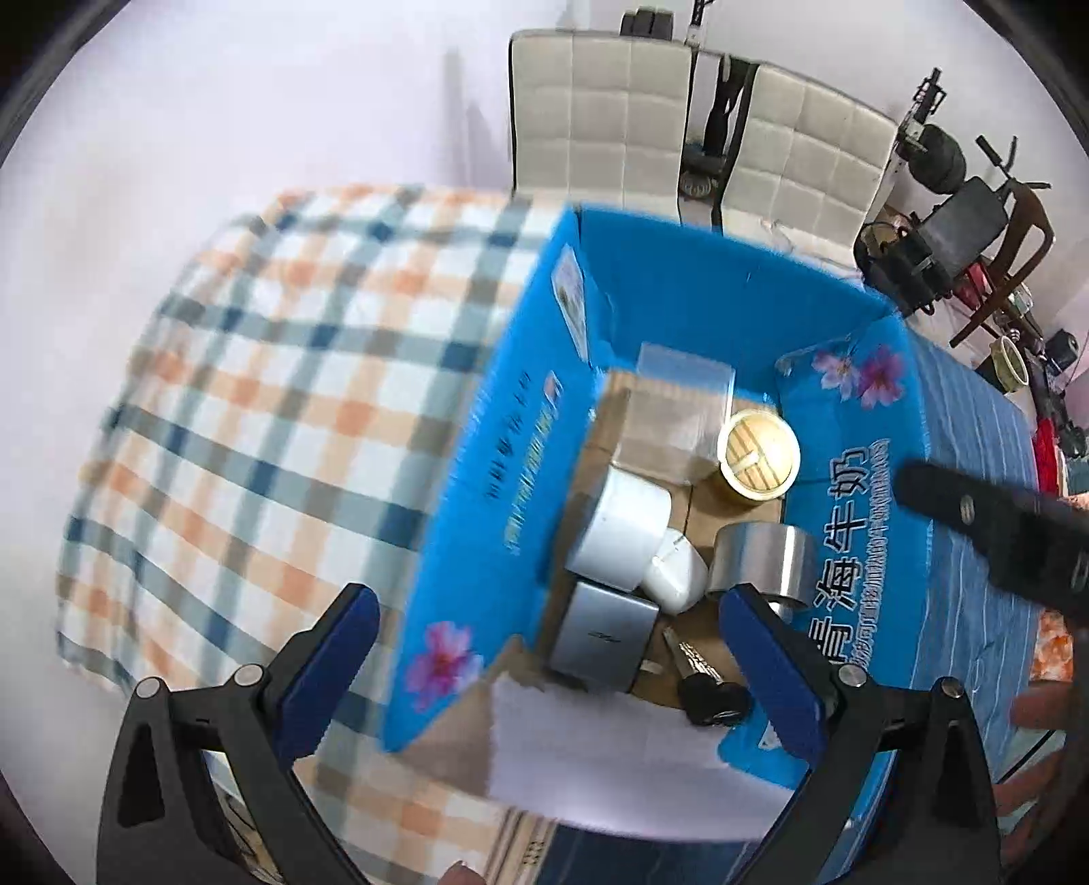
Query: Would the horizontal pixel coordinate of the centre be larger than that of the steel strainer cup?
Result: no
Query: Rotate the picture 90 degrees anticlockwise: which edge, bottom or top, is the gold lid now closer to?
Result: top
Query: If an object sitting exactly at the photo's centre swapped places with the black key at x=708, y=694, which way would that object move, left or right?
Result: right
